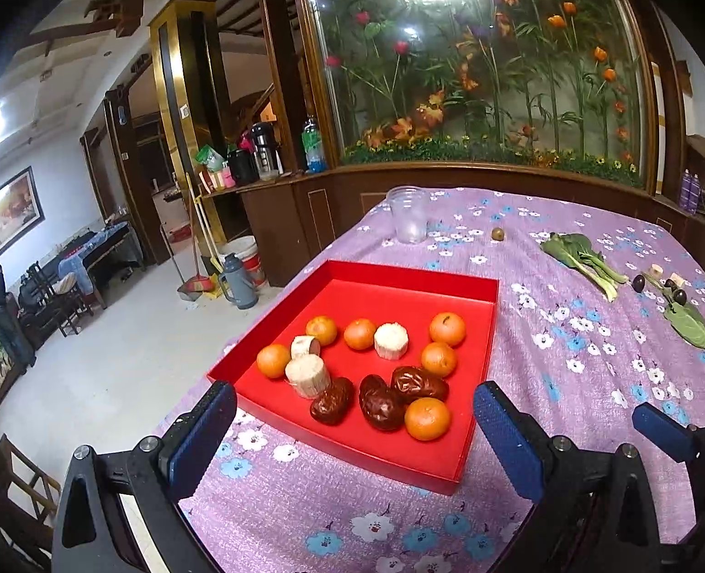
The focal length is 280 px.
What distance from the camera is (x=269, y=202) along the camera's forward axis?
155.4 cm

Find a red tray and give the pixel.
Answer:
(485, 285)

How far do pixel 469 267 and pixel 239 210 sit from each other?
2.060 m

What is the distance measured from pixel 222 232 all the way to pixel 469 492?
7.217 ft

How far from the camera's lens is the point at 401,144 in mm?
1296

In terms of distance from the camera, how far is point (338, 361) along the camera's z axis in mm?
273

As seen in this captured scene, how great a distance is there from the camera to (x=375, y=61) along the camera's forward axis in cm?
109.7

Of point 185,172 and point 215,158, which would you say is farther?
point 185,172

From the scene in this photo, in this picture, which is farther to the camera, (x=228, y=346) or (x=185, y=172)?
(x=185, y=172)

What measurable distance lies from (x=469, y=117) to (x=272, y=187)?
1.117 meters

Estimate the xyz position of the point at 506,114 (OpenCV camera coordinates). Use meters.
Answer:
(0.739, -0.847, 1.024)

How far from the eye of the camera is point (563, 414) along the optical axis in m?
0.169

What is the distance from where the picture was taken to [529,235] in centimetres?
43.9

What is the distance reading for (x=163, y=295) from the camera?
2.202 metres

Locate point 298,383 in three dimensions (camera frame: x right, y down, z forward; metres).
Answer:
(-0.046, 0.081, 0.223)

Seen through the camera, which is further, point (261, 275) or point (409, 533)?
point (261, 275)

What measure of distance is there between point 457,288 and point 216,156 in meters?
1.892

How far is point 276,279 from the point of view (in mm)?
1902
